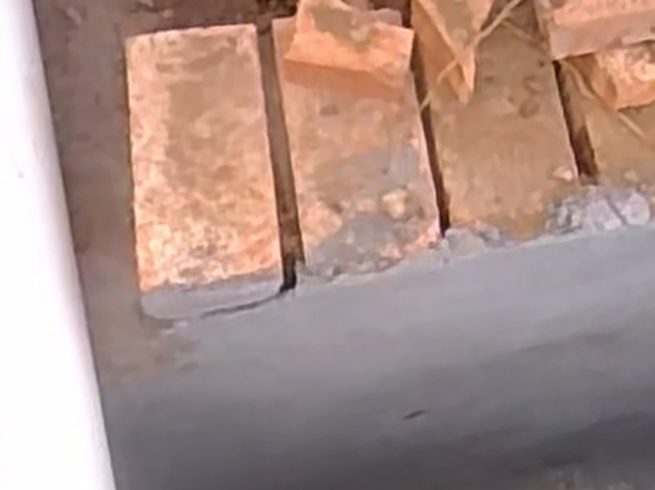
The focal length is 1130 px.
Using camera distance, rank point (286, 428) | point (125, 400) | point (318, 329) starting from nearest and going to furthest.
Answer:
1. point (318, 329)
2. point (125, 400)
3. point (286, 428)

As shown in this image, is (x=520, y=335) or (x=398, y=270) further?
(x=520, y=335)

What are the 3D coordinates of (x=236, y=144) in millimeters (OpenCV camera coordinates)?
(-76, -84, 950)

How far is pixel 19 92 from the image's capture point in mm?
1075

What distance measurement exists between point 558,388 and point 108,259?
62.5cm

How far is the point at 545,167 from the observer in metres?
0.929

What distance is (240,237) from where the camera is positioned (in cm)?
92.2

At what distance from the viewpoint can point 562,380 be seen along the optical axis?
139.2cm

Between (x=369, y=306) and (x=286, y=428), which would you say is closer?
(x=369, y=306)

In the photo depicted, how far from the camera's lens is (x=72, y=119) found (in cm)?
117.6

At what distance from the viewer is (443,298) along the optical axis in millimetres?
978

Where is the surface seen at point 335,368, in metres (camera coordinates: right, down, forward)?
(0.008, 0.123, 1.142)

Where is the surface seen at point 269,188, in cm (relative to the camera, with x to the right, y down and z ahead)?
(-4.8, -4.6, 93.9)

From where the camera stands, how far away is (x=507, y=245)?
90.0 centimetres

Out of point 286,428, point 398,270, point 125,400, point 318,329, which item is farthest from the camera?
point 286,428

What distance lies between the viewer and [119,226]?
1.111 metres

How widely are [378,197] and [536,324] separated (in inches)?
11.39

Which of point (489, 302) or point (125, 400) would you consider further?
point (125, 400)

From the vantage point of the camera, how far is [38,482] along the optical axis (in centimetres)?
97.2

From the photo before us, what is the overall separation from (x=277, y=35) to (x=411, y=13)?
0.118m

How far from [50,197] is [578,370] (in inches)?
26.04

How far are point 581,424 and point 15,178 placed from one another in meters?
1.052

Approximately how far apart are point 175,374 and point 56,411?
12.9cm
